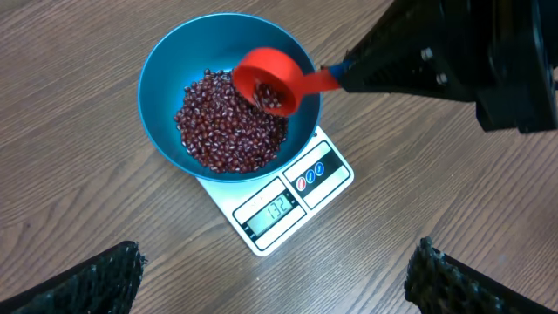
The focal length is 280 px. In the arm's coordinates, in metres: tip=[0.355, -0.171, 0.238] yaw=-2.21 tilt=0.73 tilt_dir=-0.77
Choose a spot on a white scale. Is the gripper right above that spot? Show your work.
White scale: at (270, 204)
Spot straight below the gripper: (255, 241)
Offset right in the picture ~ 0.016 m
Offset up in the picture ~ 0.041 m
Picture right, in the arm's axes = (cos(yaw), sin(yaw)) = (cos(-2.21), sin(-2.21)) = (-0.597, -0.803)
Picture up, in the arm's axes = (-sin(yaw), cos(yaw)) = (0.803, -0.597)
Move = offset right * picture right + offset up * picture up = 0.016 * (-0.597, -0.803) + 0.041 * (0.803, -0.597) = (0.023, -0.037) m
Target = tip + move = (0.355, -0.171) + (0.023, -0.037) = (0.378, -0.208) m
Length of the move = sqrt(0.023**2 + (-0.037)**2) = 0.044 m
Lined up (within 0.02 m)? 0.044 >= 0.02, so no
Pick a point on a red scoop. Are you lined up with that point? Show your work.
Red scoop: at (266, 66)
Spot straight below the gripper: (255, 241)
Offset right in the picture ~ 0.000 m
Offset up in the picture ~ 0.136 m
Picture right, in the arm's axes = (cos(yaw), sin(yaw)) = (cos(-2.21), sin(-2.21)) = (-0.597, -0.803)
Picture up, in the arm's axes = (-sin(yaw), cos(yaw)) = (0.803, -0.597)
Move = offset right * picture right + offset up * picture up = 0.000 * (-0.597, -0.803) + 0.136 * (0.803, -0.597) = (0.109, -0.081) m
Target = tip + move = (0.355, -0.171) + (0.109, -0.081) = (0.464, -0.252) m
Length of the move = sqrt(0.109**2 + (-0.081)**2) = 0.136 m
Lined up (within 0.02 m)? 0.136 >= 0.02, so no
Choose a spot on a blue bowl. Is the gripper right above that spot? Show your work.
Blue bowl: at (210, 43)
Spot straight below the gripper: (255, 241)
Offset right in the picture ~ -0.056 m
Offset up in the picture ~ 0.203 m
Picture right, in the arm's axes = (cos(yaw), sin(yaw)) = (cos(-2.21), sin(-2.21)) = (-0.597, -0.803)
Picture up, in the arm's axes = (-sin(yaw), cos(yaw)) = (0.803, -0.597)
Move = offset right * picture right + offset up * picture up = -0.056 * (-0.597, -0.803) + 0.203 * (0.803, -0.597) = (0.196, -0.076) m
Target = tip + move = (0.355, -0.171) + (0.196, -0.076) = (0.551, -0.247) m
Length of the move = sqrt(0.196**2 + (-0.076)**2) = 0.210 m
Lined up (within 0.02 m)? 0.210 >= 0.02, so no
